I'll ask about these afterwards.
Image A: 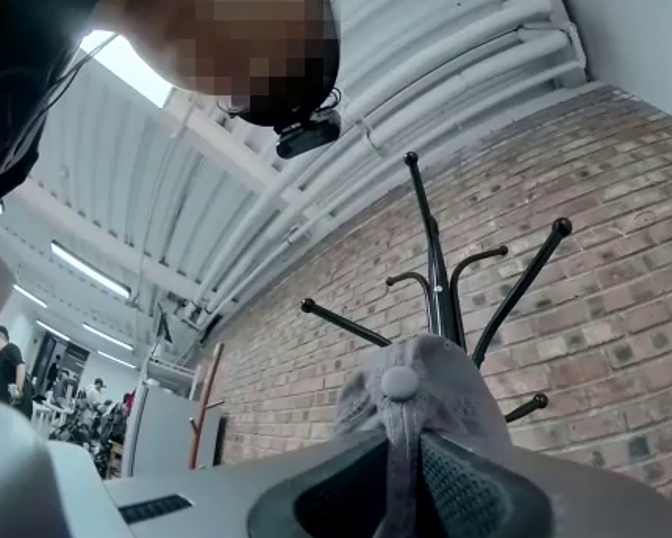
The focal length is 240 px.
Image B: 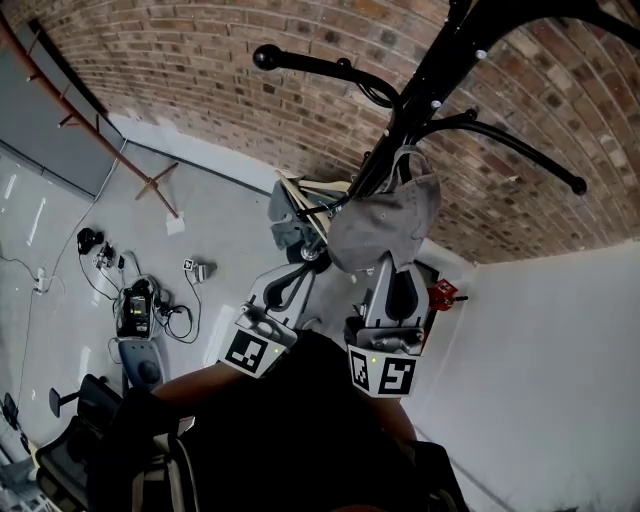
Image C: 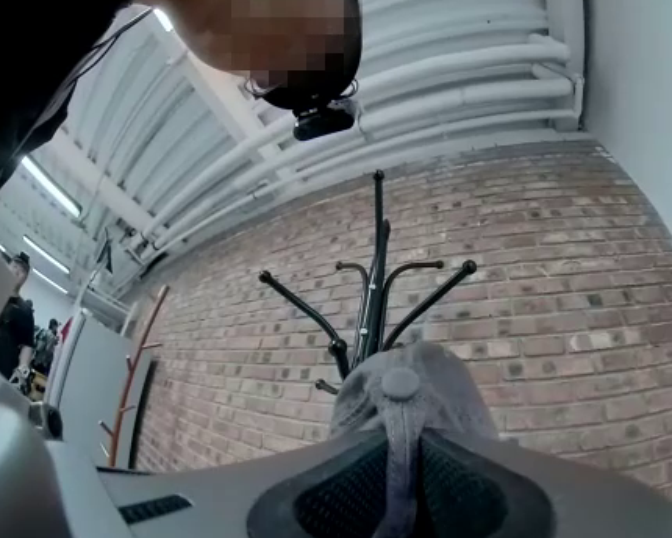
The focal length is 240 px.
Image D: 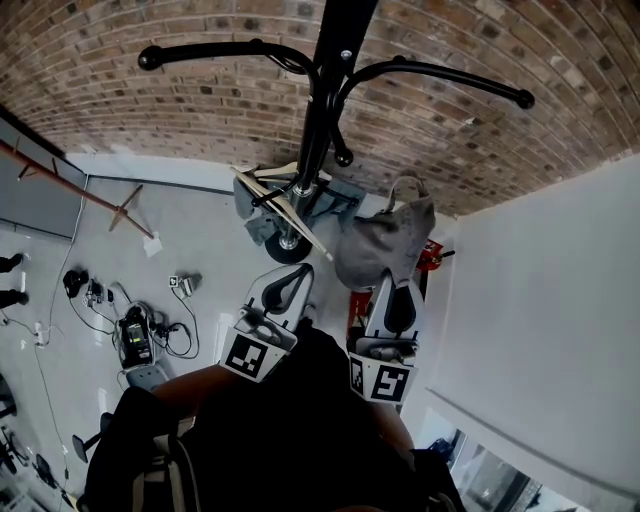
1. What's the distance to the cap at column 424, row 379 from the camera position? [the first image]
10.0 cm
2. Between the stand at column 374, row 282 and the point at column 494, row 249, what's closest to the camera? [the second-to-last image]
The stand at column 374, row 282
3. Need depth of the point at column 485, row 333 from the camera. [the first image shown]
21.6 cm
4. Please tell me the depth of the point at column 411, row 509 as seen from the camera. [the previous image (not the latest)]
7.0 cm
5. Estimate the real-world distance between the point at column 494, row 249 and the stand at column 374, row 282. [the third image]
47.0 cm
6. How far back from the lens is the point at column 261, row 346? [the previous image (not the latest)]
91.6 cm
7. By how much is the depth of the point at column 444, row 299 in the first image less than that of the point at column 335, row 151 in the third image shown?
97.8 cm
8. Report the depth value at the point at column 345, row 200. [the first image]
139.8 cm
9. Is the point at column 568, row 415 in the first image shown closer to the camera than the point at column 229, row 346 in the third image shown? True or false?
True
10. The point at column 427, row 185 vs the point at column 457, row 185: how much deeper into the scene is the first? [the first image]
17.0 cm
